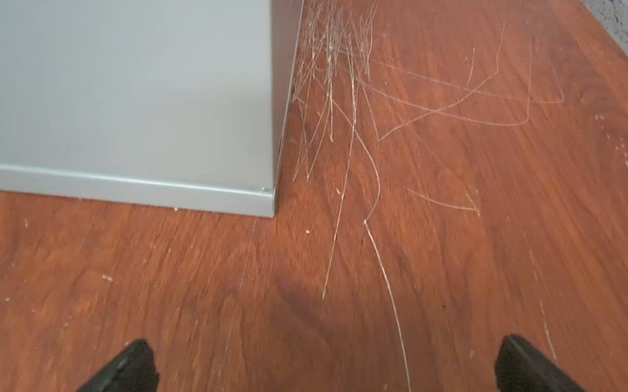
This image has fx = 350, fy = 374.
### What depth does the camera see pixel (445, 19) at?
0.298 m.

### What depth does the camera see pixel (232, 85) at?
0.115 m.

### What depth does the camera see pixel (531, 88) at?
0.258 m.

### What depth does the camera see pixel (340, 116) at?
0.223 m.

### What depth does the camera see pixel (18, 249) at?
0.167 m.

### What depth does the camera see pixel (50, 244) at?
0.169 m.

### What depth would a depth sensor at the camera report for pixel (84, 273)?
0.164 m.

